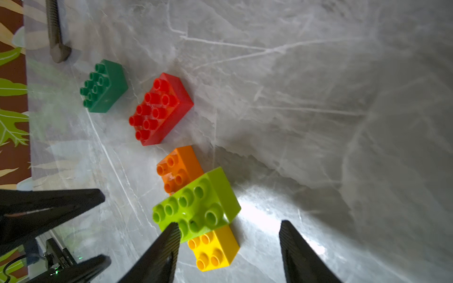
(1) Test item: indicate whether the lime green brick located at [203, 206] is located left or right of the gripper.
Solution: left
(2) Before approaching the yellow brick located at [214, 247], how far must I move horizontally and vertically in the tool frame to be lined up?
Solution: left: 0.4 inches; down: 1.5 inches
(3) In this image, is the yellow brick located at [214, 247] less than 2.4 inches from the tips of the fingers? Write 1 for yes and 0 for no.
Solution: 1
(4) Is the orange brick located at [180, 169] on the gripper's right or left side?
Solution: left
